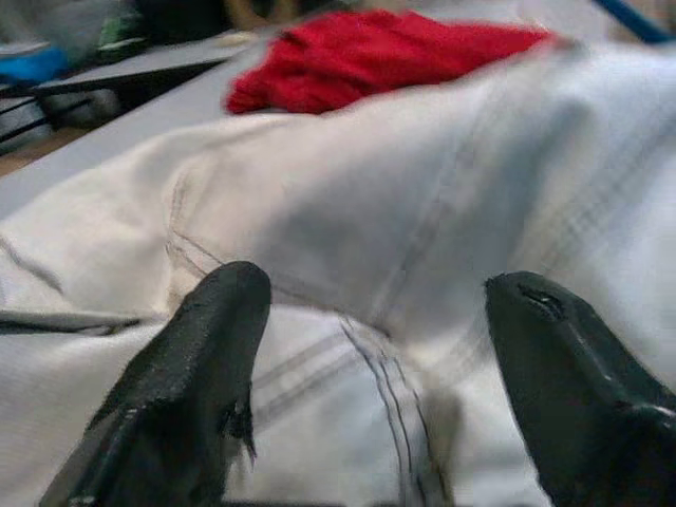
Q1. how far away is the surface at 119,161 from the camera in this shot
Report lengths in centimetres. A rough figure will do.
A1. Depth: 21 cm.

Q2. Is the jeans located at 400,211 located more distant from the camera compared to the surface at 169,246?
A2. No.

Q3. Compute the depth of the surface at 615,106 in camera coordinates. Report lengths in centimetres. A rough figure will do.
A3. Looks like 11 cm.

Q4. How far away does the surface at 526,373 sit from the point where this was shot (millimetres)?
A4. 81 mm, roughly.

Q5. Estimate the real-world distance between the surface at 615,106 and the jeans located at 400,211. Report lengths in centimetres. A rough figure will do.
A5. Roughly 6 cm.

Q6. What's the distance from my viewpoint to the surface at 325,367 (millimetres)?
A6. Maybe 111 mm.

